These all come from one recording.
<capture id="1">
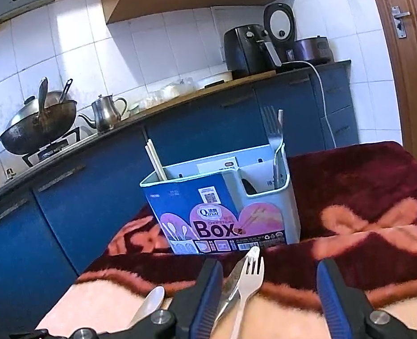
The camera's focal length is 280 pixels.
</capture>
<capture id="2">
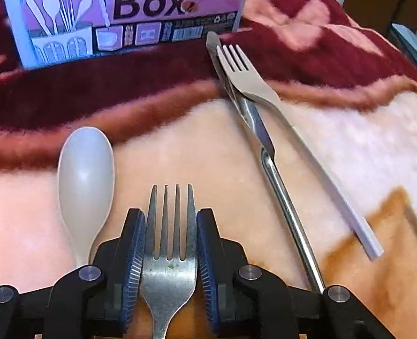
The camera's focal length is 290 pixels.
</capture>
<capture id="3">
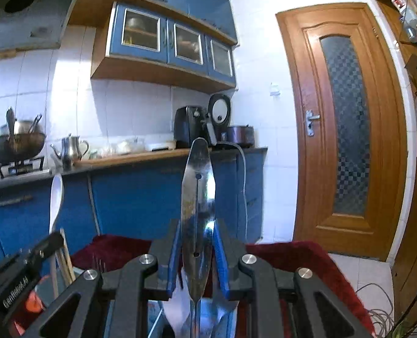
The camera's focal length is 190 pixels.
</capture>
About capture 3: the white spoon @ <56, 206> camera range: 15.2 cm.
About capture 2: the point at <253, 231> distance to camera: 13.2 cm.
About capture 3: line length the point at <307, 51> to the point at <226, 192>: 119.1 cm.
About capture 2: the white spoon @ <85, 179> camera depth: 12.5 cm.
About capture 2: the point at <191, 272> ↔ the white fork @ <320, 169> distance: 9.4 cm.
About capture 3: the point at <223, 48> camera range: 134.8 cm.
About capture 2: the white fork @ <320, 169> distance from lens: 15.6 cm.
